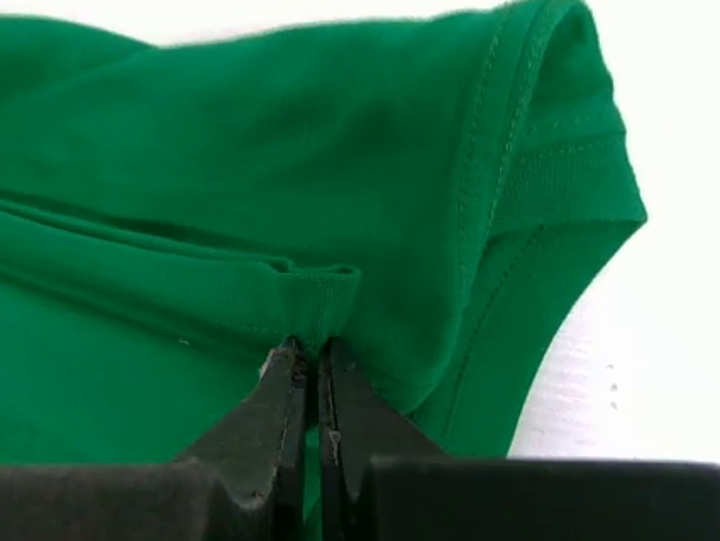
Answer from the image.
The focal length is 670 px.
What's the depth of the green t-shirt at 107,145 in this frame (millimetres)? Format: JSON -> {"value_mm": 173}
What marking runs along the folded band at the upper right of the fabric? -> Lines of stitching
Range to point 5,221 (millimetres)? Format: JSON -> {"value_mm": 172}
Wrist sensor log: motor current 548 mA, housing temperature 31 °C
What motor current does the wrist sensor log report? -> 548 mA
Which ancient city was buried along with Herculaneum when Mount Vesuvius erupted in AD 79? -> Pompeii was buried along with Herculaneum.
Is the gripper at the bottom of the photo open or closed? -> The gripper is closed, with its jaw tips nearly together at the fabric.
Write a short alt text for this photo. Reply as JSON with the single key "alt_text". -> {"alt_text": "A dark gripper at a fold of green fabric lying on a white surface."}
